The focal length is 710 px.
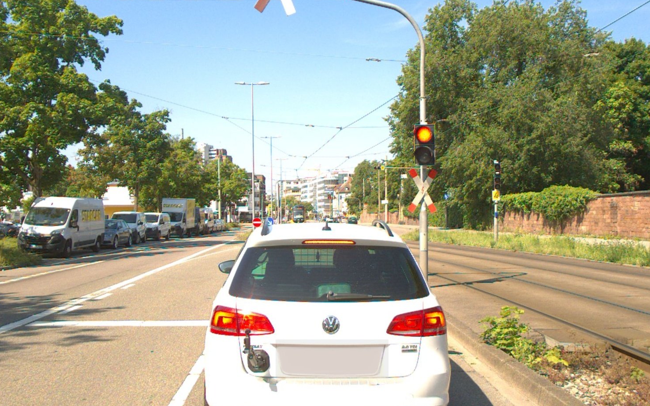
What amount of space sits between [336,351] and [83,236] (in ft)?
96.3

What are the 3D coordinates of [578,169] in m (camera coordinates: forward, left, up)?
(62.53, -22.12, 2.83)

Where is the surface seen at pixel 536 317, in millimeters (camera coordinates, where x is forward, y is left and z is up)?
(9582, -2838, -1460)

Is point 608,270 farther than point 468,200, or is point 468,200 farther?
point 468,200

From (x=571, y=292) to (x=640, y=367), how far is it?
563 cm

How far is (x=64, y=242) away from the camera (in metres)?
29.7

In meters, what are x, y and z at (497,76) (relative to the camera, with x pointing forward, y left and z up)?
(53.68, -12.89, 8.99)

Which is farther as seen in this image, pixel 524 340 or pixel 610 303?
pixel 610 303

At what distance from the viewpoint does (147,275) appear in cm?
1851

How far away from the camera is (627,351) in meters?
7.63

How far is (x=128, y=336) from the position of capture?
355 inches

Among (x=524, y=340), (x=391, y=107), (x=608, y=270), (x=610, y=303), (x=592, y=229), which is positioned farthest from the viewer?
(x=391, y=107)

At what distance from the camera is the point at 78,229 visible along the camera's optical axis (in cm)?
3101

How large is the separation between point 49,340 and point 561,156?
4688 cm

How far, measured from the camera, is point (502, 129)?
178 feet

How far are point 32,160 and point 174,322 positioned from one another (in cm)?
2878

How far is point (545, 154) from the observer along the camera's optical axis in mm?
51231

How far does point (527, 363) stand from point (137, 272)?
590 inches

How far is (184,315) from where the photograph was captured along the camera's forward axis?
35.9ft

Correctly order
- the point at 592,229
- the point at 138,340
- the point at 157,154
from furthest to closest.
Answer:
the point at 157,154
the point at 592,229
the point at 138,340

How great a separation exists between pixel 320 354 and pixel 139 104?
53.8m

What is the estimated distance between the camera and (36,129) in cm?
3043

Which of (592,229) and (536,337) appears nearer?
(536,337)
